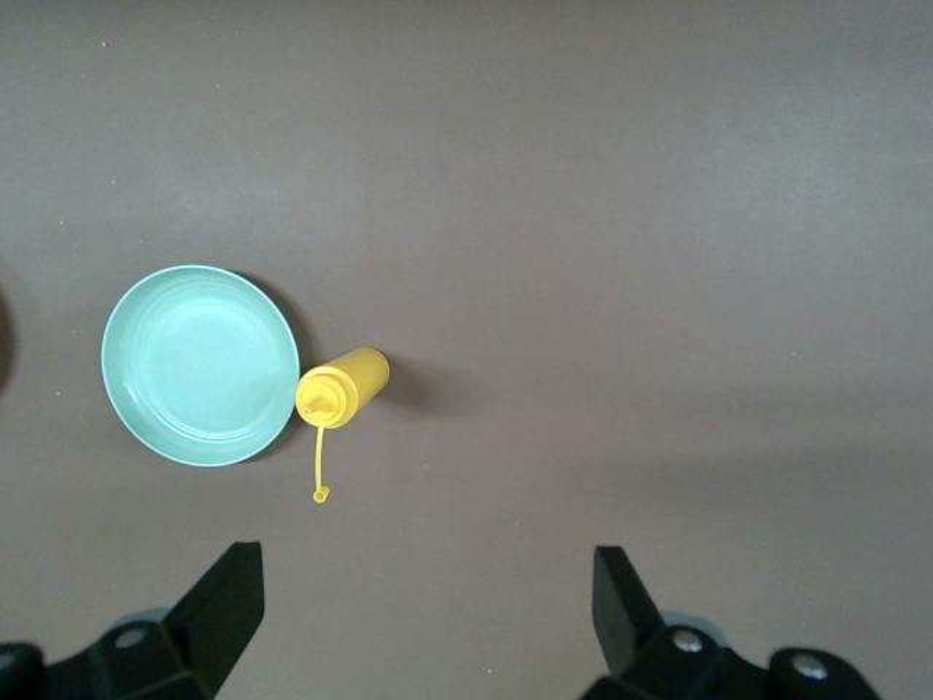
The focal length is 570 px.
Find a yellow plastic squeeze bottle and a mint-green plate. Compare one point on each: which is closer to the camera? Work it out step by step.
Yellow plastic squeeze bottle: pixel (338, 387), depth ≈ 41.1 cm
Mint-green plate: pixel (198, 353), depth ≈ 56.1 cm
Depths: 41.1 < 56.1
Answer: yellow plastic squeeze bottle
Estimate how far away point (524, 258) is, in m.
0.532
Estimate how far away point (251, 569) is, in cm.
14.4
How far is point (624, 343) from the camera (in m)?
0.538
